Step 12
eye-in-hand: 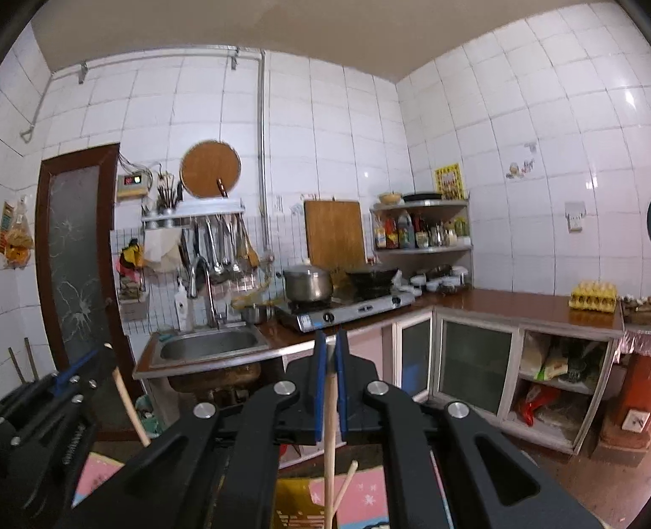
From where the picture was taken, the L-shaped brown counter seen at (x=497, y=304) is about 1.22 m away.
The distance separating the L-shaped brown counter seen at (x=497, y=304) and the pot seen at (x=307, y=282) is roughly 1.06 m.
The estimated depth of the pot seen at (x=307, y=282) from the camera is 1.26 m.
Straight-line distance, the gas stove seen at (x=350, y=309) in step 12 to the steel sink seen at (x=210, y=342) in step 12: 0.68 m.
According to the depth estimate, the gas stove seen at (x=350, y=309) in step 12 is 1.23 m from the camera.
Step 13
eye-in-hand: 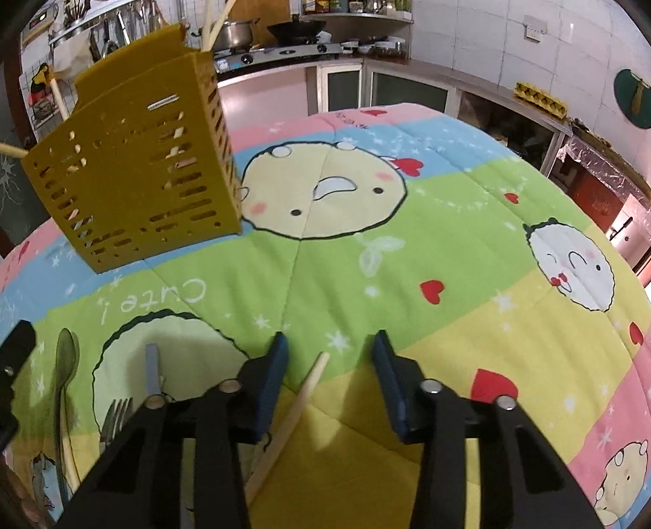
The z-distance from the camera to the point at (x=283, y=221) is 0.18 m.
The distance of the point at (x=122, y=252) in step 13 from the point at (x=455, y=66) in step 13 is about 1.93 m.
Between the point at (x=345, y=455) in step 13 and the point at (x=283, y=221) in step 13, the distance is 0.15 m.
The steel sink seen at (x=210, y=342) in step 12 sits 1.09 m from the camera.
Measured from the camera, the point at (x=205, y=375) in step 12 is 0.91 m away.
